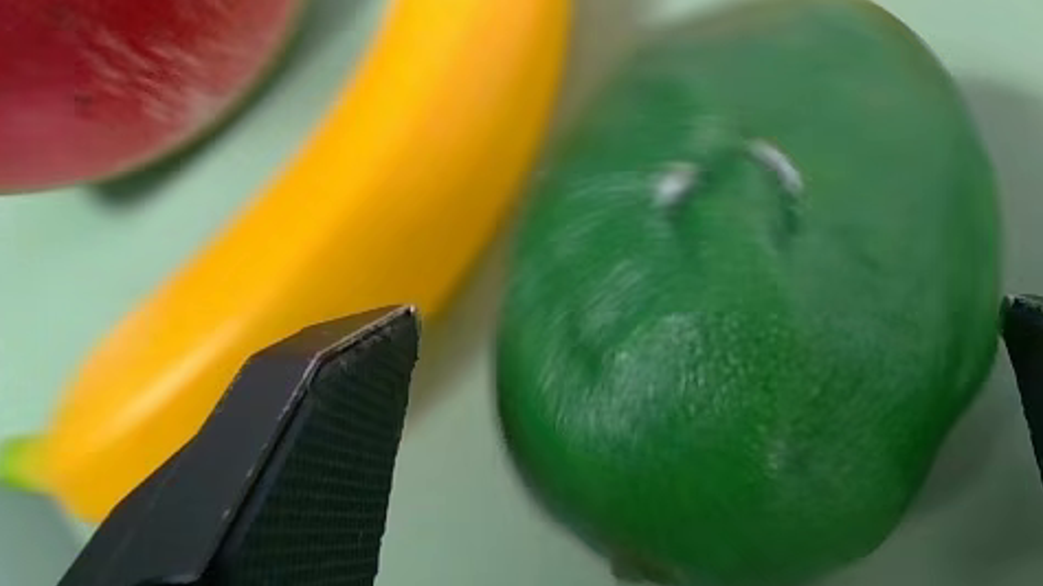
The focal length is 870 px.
Between the banana and the dark-green fruit, the lens is nearest to the dark-green fruit.
A gripper closing on the dark-green fruit needs an opening of about 5.1 cm.
